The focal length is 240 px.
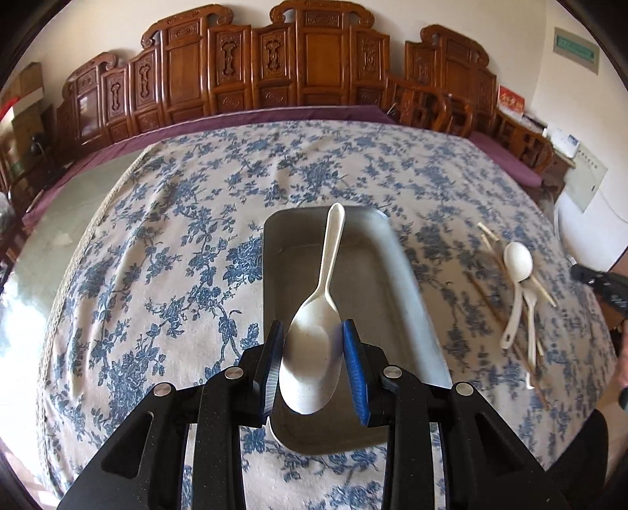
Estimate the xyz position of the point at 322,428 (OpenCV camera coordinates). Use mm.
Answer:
(7, 126, 158)

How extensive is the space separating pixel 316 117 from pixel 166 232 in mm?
855

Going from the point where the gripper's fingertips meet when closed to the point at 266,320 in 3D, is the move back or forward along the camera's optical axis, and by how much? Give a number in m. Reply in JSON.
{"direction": "forward", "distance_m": 0.035}

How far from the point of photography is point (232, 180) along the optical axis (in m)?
0.359

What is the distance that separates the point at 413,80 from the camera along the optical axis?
940 millimetres

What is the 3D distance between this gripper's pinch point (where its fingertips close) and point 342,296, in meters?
0.107

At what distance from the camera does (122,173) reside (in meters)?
0.402

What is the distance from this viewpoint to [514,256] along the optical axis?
0.259 metres

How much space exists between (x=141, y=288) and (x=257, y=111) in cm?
103.3

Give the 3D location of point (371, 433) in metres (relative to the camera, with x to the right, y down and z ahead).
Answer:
(0.046, 0.133, 0.156)

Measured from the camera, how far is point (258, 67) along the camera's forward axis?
85.4 centimetres

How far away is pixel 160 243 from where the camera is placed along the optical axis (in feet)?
0.899

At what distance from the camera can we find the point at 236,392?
7.0 cm

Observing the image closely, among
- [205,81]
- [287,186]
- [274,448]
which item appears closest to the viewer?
[274,448]

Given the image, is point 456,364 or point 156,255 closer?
point 456,364

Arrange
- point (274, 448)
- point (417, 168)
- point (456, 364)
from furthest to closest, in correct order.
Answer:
point (417, 168) > point (456, 364) > point (274, 448)

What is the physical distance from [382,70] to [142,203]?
1.260 m

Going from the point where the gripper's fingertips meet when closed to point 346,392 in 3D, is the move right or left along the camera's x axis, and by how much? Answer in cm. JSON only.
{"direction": "right", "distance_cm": 2.7}

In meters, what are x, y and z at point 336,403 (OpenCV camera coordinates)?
(0.018, 0.109, 0.171)

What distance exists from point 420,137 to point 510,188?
276mm

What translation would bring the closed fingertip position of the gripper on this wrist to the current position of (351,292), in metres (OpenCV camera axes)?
(0.038, -0.010, 0.106)

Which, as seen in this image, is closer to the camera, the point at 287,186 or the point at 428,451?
the point at 428,451

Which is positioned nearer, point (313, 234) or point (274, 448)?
point (274, 448)

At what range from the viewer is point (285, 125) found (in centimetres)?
52.1

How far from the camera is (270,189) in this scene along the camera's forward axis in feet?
1.115

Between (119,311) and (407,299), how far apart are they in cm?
30.5

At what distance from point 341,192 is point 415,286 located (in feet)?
0.684
